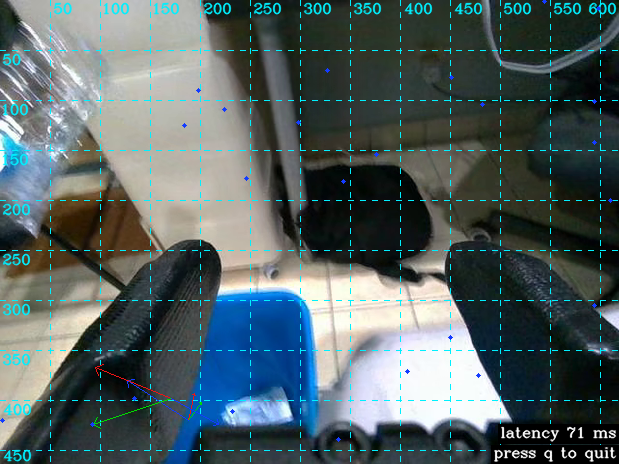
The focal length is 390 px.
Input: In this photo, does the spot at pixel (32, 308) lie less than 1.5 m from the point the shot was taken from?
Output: Yep.
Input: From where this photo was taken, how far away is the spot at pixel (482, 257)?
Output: Approximately 0.087 m.
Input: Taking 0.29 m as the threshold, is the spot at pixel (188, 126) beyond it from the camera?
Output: Yep.
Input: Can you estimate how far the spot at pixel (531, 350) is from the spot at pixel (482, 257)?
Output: Approximately 0.024 m.
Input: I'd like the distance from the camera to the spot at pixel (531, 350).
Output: Approximately 0.068 m.
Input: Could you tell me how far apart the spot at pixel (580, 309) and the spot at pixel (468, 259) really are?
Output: Approximately 0.030 m.
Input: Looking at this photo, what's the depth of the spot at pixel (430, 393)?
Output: Approximately 0.303 m.
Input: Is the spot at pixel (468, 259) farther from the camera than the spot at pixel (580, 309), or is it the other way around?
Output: The spot at pixel (468, 259).
